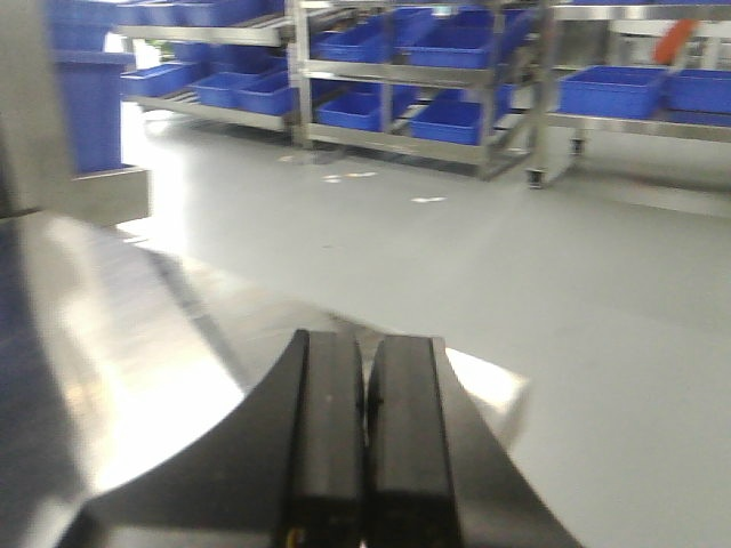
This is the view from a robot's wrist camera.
In camera coordinates, pixel x=465, y=77 has a depth of 9 ft.
The camera sees pixel x=505, y=256 at a depth of 7 ft.
A straight line from the steel counter near x=127, y=331 to pixel x=465, y=77 would be 8 ft long.
The distance separating pixel x=468, y=130 and pixel x=505, y=256 is roughly 3 ft.
By my estimate, pixel x=618, y=281 is 6 ft from the camera.
From the viewpoint of this photo, pixel x=468, y=130 is 9 ft away.
Comparing how far pixel x=441, y=249 and the steel counter near x=127, y=331 are from the camera, the farther is pixel x=441, y=249.
